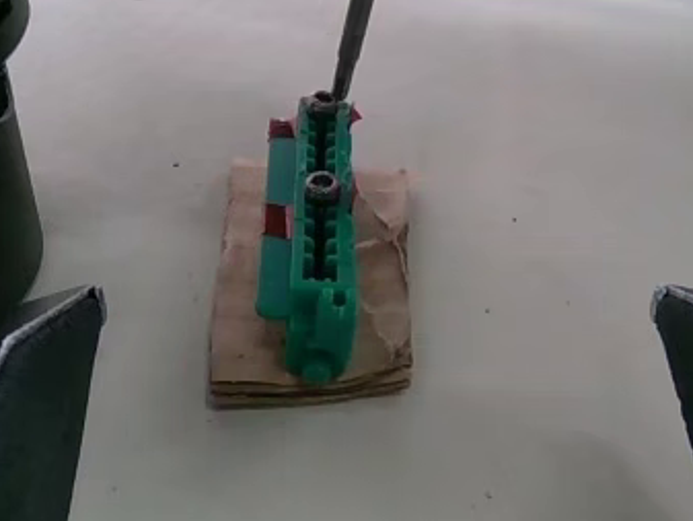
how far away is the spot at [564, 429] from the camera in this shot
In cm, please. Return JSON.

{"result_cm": 10.9}

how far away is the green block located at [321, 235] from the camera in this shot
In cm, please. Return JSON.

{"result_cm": 11.3}

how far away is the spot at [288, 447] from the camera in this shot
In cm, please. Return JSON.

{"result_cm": 10.3}

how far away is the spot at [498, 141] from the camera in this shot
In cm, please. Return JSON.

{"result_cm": 15.7}

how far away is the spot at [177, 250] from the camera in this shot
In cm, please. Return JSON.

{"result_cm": 12.6}

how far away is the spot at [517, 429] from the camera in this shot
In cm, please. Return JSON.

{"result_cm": 10.9}

